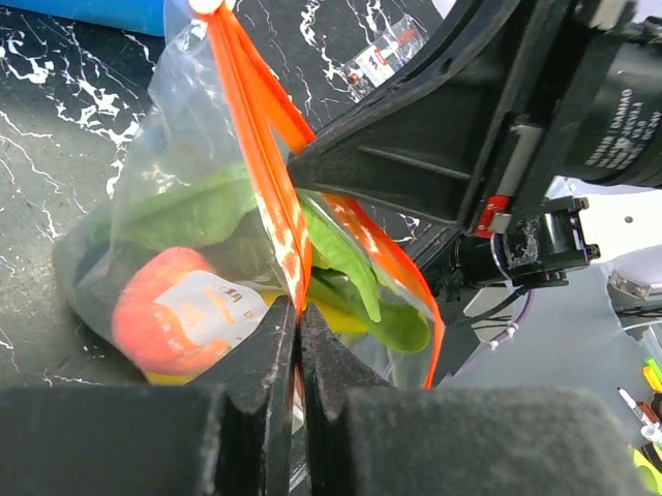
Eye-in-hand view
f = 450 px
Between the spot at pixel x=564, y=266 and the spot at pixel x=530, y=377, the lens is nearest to the spot at pixel x=564, y=266.
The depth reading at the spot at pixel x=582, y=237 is 42.0 centimeters.
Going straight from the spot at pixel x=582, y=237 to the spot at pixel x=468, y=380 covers 20.1 centimeters.
